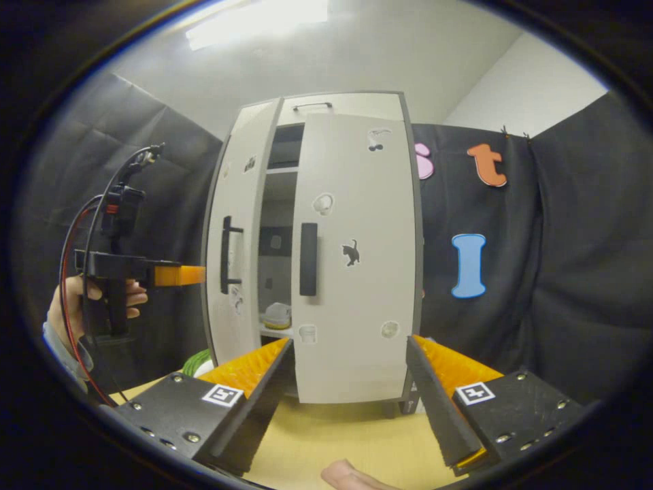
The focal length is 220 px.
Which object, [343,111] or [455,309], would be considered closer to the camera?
[343,111]

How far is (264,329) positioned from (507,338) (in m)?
1.108

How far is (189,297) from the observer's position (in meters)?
0.732

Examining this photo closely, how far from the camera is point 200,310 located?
738mm

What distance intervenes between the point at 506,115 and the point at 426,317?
166.7 centimetres

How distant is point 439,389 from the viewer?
0.069 metres

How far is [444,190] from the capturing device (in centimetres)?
87.1

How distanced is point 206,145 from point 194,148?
0.053 meters

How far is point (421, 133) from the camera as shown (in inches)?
36.90

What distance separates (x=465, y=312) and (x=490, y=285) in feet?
0.594

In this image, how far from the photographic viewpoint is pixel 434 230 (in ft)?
2.855

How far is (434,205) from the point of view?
0.881 metres

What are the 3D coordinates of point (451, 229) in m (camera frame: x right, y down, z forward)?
(0.551, -0.081, 0.843)

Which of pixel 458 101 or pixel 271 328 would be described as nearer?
pixel 271 328

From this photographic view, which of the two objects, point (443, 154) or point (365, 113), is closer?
point (365, 113)

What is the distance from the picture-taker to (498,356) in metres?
0.704

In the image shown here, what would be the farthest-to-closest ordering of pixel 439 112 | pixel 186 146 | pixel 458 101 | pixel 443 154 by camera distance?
1. pixel 439 112
2. pixel 458 101
3. pixel 443 154
4. pixel 186 146

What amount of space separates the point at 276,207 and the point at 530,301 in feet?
4.179

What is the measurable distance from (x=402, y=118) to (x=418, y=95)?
6.378ft

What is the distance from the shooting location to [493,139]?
0.789 meters

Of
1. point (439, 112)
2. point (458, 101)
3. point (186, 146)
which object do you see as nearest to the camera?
point (186, 146)

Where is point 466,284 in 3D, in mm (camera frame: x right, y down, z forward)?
(607, 197, 793)

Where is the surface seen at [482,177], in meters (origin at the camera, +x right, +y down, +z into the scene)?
(0.742, -0.380, 0.804)
